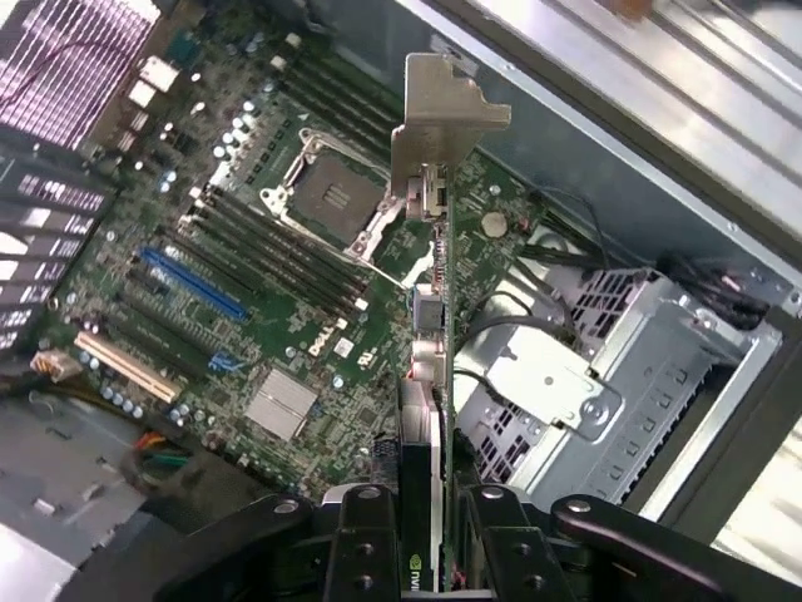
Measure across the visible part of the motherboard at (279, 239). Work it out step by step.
Real size ≈ 31.2 cm
Opposite edges: (190, 433), (358, 70)
Size in the image = √((358 − 190)² + (433 − 70)²) = 400 px
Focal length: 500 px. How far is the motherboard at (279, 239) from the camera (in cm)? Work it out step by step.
Depth = focal length × real size / size in the image = 500 × 31.2 / 400 = 39.0 cm
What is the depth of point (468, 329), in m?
0.389
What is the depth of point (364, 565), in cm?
7.8
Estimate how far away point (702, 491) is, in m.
0.252
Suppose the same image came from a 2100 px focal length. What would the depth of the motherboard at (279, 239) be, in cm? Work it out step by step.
Depth = focal length × real size / size in the image = 2100 × 31.2 / 400 = 163.8 cm
